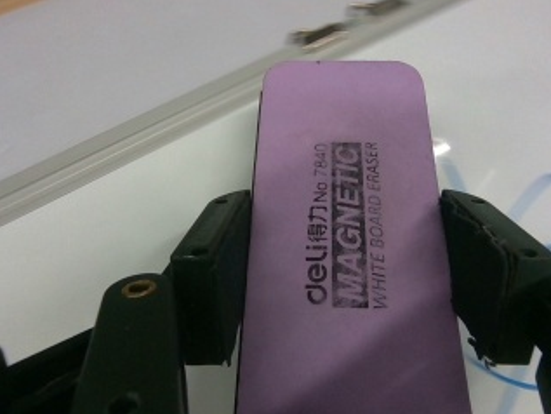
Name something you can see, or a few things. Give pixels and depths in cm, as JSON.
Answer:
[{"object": "purple eraser", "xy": [345, 251], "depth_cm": 8.4}]

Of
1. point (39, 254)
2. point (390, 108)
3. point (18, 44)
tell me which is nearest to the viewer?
point (390, 108)

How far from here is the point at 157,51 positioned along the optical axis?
0.181 meters

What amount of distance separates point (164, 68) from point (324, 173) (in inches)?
4.61

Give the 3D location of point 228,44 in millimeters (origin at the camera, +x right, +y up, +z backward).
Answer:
(-21, 76, -178)

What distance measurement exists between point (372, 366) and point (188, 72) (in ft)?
0.483

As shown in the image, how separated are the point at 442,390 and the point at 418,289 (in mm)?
20

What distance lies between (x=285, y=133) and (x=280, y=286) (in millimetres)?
40

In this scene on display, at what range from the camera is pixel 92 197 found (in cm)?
14.3

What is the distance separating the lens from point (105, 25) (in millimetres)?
193

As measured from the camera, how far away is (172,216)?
136mm

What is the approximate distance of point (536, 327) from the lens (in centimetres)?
6.4

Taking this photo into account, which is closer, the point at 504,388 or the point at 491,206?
the point at 491,206

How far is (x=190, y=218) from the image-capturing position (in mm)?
135

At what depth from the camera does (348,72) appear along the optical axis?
105mm

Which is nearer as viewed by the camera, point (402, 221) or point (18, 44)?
point (402, 221)

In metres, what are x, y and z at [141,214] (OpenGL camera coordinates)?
(-0.047, -0.003, -0.138)

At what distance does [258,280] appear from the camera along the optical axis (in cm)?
8.4
